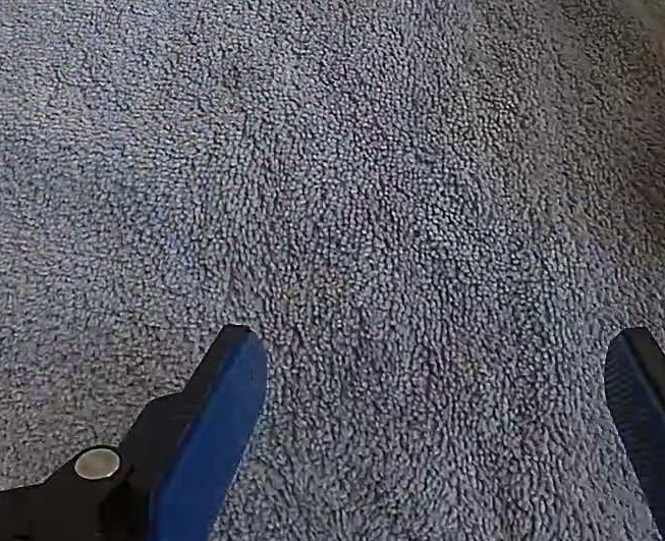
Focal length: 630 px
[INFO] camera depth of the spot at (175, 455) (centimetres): 8.5
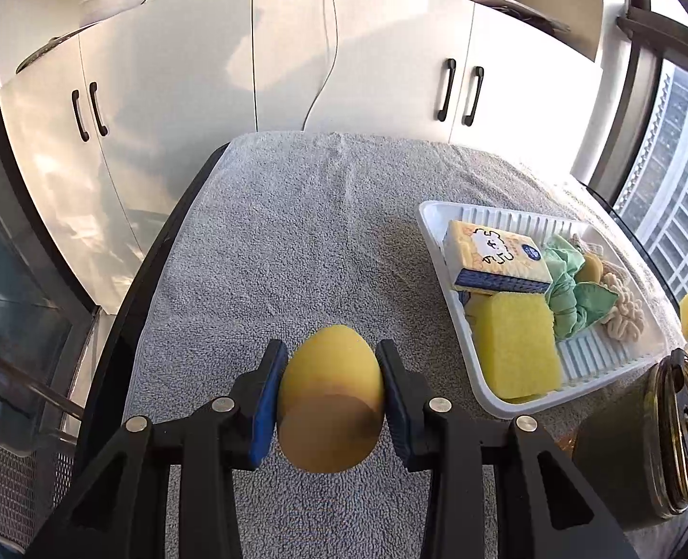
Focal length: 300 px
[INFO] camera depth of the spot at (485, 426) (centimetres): 7.3
